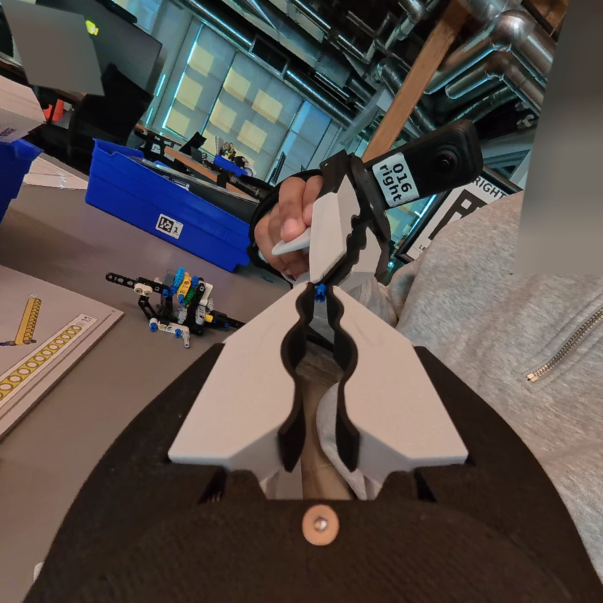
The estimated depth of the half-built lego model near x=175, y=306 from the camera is 0.360 meters.
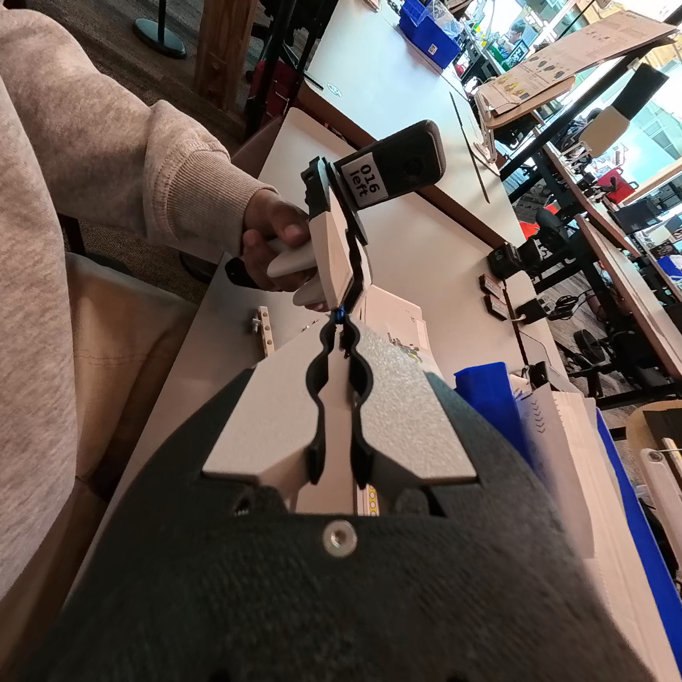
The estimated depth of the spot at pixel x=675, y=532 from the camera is 0.298 meters.
